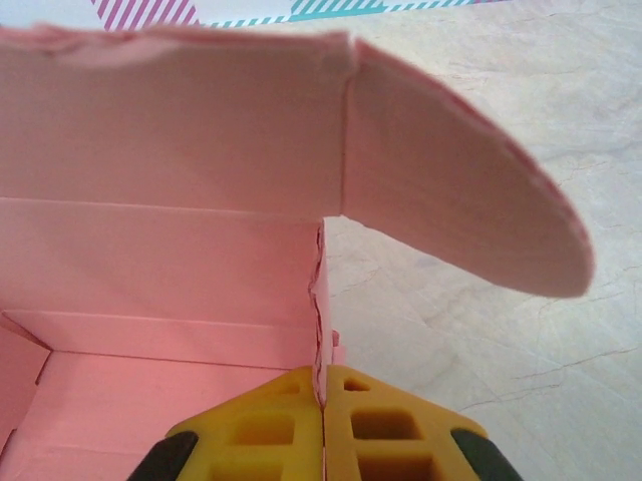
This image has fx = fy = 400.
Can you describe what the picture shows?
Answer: Two yellow gripper fingers are closed around the thin side wall of an open pink cardboard box on a pale marbled surface.
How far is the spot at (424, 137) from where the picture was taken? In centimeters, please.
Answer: 6.3
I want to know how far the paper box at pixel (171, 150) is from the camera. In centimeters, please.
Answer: 7.3
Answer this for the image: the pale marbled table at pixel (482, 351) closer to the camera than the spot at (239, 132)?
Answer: no
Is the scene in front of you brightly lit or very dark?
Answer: Brightly lit
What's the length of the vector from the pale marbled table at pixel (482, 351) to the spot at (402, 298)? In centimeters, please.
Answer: 4.6
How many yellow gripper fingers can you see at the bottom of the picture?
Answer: Two
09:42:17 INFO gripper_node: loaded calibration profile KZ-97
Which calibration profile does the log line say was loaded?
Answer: The loaded calibration profile was KZ-97.
